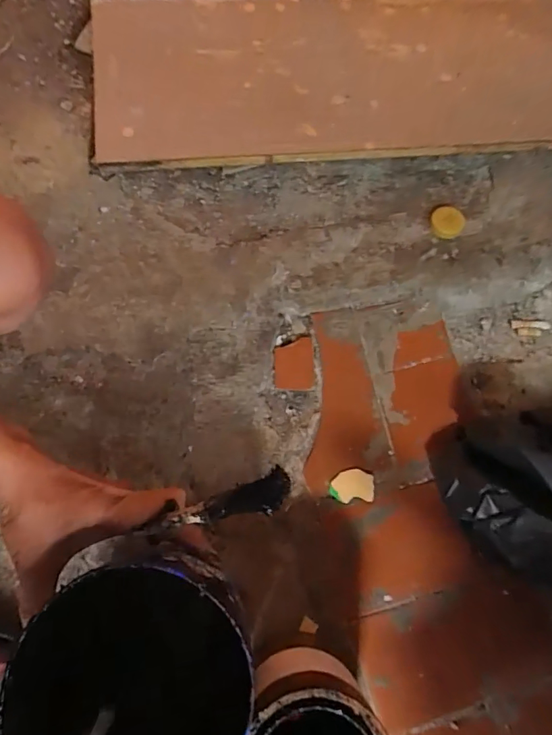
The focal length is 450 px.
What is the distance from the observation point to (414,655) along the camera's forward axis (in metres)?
0.433

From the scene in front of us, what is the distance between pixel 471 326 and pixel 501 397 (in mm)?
92

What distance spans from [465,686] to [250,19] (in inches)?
31.78

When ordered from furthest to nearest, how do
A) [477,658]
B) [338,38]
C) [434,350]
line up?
[338,38] > [434,350] > [477,658]

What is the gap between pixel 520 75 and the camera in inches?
23.46

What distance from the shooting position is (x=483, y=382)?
532mm

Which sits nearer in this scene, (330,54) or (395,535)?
(395,535)

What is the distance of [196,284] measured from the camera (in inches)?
20.74

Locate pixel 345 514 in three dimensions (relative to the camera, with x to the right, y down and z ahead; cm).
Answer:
(7.2, 15.2, 46.9)

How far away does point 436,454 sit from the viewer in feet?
1.603

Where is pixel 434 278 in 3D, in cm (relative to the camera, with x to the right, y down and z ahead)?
(18.8, -10.5, 53.8)

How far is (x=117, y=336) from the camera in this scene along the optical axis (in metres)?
0.505

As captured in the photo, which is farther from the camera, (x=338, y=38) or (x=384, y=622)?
(x=338, y=38)

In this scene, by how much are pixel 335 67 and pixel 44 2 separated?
1.273 feet

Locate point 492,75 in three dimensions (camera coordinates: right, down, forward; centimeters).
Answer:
(28.7, -38.7, 60.0)

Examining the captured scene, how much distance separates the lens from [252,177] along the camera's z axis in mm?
582

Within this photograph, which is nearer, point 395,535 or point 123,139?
point 395,535

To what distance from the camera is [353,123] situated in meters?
0.561

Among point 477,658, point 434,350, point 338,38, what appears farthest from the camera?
point 338,38

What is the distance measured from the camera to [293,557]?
17.91 inches

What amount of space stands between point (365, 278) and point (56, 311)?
356 mm

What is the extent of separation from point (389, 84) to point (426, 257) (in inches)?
9.23

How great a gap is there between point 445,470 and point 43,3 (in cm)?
76.3
